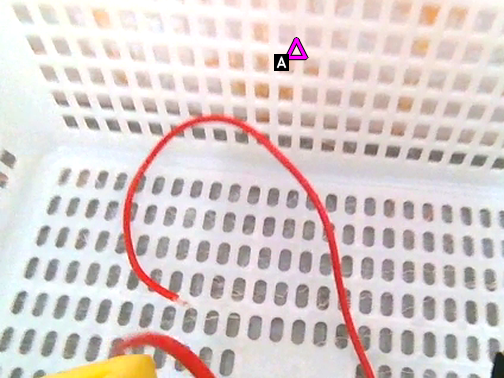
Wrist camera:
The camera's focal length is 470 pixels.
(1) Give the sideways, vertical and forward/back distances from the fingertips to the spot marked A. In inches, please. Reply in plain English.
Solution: The arm brings its fingertips to the spot marked A by translating the gripper 0.4 inches left, 1.8 inches up and 5.0 inches forward.
